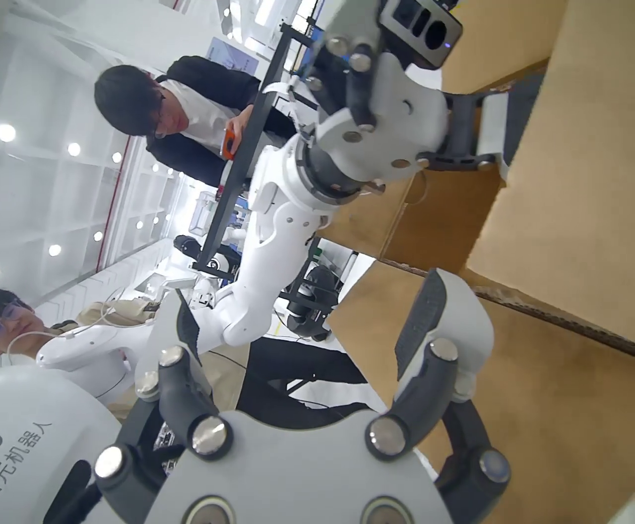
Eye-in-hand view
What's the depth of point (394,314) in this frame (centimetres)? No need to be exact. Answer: 26 cm.
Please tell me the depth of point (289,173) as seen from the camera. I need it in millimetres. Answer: 215 mm.
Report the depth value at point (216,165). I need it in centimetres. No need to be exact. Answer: 89 cm.
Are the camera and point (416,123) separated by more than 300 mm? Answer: No.
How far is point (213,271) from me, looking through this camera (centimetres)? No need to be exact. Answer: 79 cm.
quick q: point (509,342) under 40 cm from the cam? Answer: Yes.
